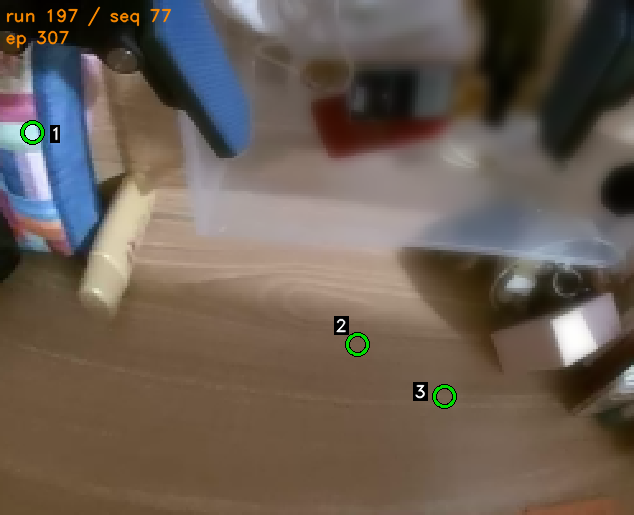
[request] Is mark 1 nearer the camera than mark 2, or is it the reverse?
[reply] mark 1
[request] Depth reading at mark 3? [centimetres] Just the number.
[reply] 29.0
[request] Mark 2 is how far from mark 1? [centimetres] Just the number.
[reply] 24.8
